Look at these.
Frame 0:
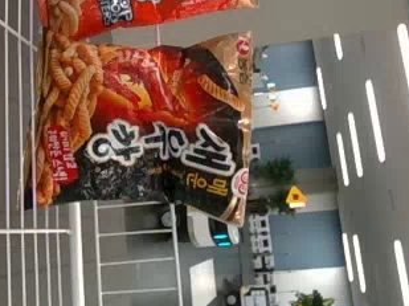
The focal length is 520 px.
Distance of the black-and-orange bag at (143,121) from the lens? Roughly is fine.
~45 cm
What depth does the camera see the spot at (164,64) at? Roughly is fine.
~46 cm
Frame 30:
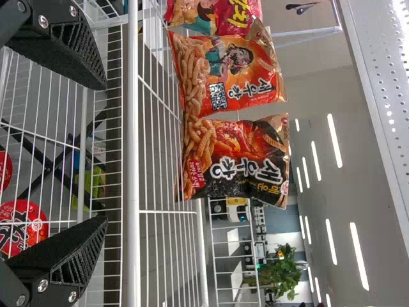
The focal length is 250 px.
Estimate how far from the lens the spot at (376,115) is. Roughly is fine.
~47 cm
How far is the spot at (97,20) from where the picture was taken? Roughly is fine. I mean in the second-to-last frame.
~48 cm
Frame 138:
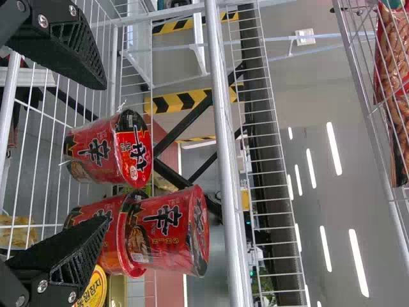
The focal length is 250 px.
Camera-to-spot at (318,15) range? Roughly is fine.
~178 cm
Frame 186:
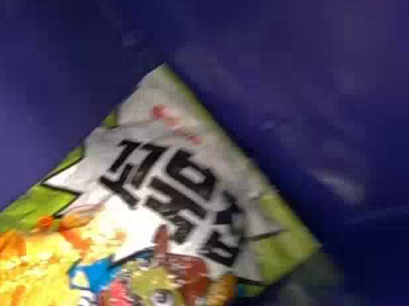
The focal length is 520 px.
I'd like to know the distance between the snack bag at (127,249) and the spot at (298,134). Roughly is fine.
~13 cm
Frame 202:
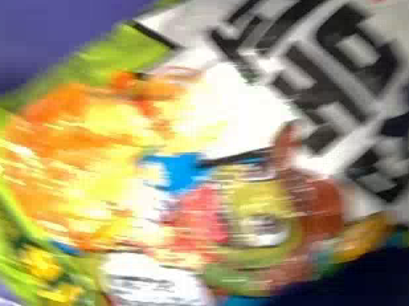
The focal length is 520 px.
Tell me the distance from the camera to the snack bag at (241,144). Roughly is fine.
~21 cm
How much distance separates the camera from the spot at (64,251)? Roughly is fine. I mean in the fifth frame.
~22 cm
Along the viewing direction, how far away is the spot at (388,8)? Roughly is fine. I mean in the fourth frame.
~22 cm
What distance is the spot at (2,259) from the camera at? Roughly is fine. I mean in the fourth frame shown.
~30 cm
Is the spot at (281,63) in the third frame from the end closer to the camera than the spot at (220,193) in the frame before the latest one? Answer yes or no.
no
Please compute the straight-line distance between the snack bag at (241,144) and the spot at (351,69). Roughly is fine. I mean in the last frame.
~5 cm
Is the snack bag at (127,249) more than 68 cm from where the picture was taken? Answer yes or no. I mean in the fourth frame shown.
no
